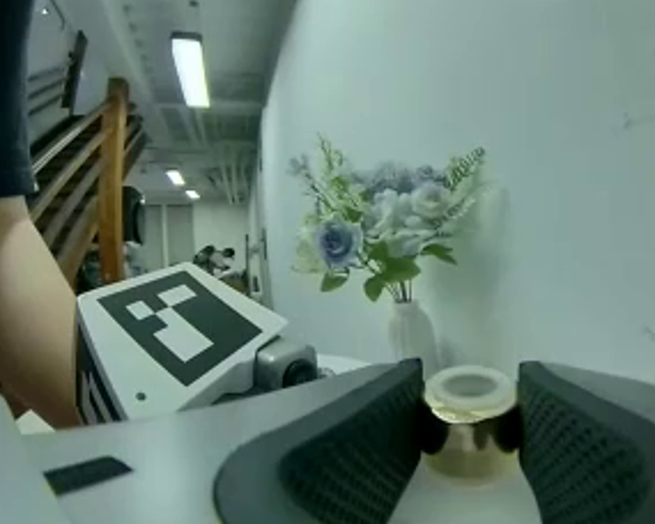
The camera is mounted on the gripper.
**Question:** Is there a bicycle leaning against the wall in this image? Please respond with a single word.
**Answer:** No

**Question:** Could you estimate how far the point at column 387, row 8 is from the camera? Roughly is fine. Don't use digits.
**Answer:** Twenty inches

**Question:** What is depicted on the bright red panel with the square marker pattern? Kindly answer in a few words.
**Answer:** The panel is white, with a black-and-white pattern.

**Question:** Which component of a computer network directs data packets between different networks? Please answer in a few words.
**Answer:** A router

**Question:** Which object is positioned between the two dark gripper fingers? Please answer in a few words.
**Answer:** A small jar-like container with a pale top

